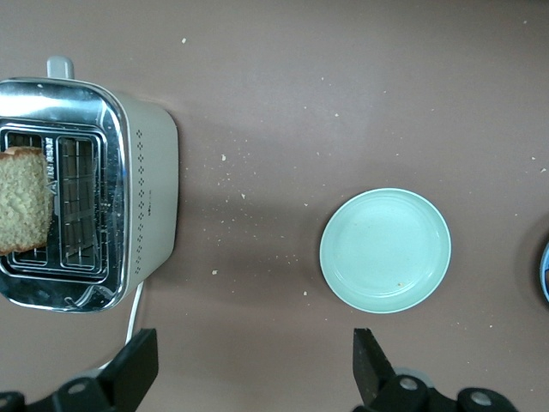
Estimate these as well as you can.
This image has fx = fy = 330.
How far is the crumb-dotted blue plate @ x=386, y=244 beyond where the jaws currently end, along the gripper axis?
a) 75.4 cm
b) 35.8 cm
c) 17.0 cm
b) 35.8 cm
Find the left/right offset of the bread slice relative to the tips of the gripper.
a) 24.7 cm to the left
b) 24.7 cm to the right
a) 24.7 cm to the left
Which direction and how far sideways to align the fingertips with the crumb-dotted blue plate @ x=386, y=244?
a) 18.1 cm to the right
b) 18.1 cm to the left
a) 18.1 cm to the right
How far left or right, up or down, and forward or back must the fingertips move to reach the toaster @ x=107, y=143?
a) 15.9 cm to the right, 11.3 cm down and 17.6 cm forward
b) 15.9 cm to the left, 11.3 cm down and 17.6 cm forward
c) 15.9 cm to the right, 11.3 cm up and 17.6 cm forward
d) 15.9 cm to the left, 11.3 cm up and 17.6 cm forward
d) 15.9 cm to the left, 11.3 cm up and 17.6 cm forward
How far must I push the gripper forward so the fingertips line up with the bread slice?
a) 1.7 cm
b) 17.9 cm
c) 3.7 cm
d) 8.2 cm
b) 17.9 cm
